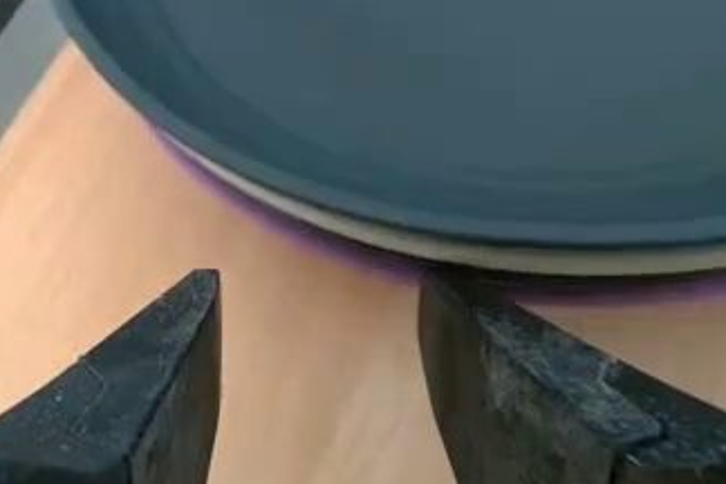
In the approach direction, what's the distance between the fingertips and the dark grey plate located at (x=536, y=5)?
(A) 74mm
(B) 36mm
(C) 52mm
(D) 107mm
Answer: C
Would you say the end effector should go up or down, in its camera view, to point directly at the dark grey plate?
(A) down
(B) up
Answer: B
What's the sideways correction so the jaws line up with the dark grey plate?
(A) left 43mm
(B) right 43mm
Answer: B
